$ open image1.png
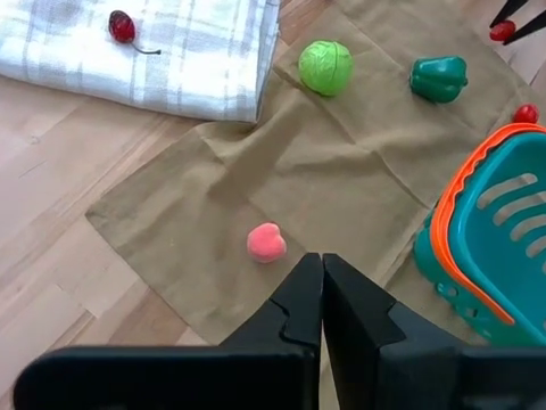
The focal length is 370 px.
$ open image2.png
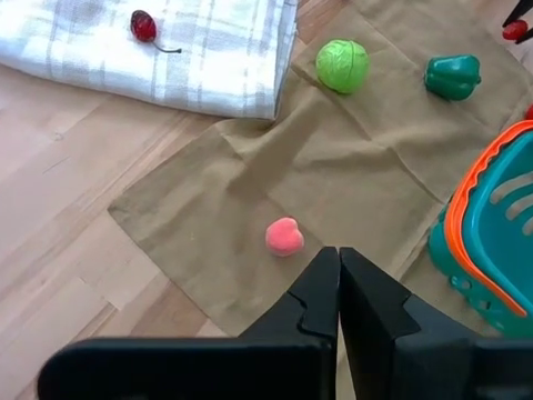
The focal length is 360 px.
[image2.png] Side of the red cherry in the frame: left.
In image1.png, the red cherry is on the left.
